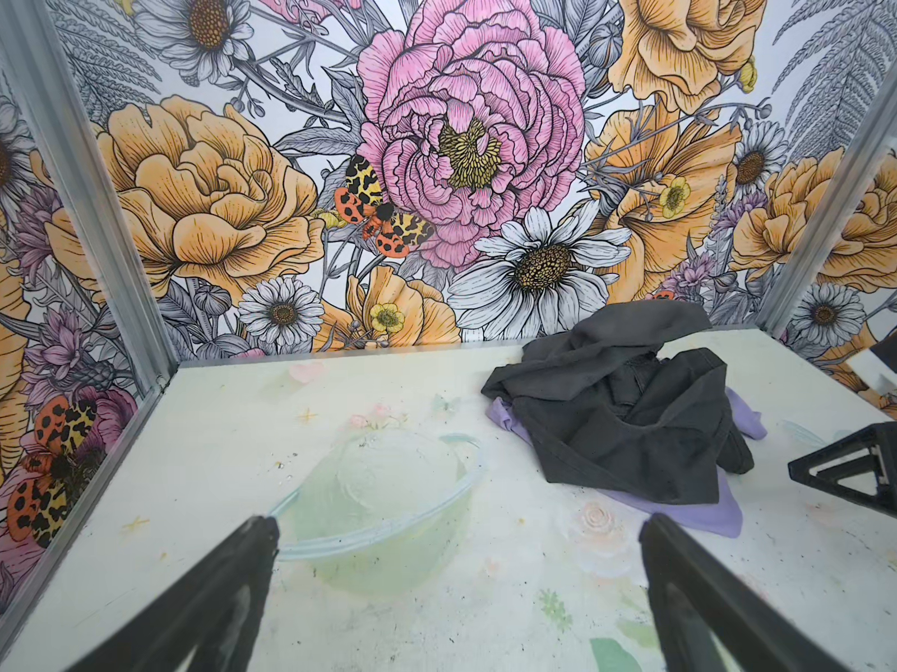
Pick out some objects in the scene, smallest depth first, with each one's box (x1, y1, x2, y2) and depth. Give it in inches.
1. purple cloth: [487, 388, 767, 538], 17.3 in
2. black cloth: [482, 300, 753, 504], 17.9 in

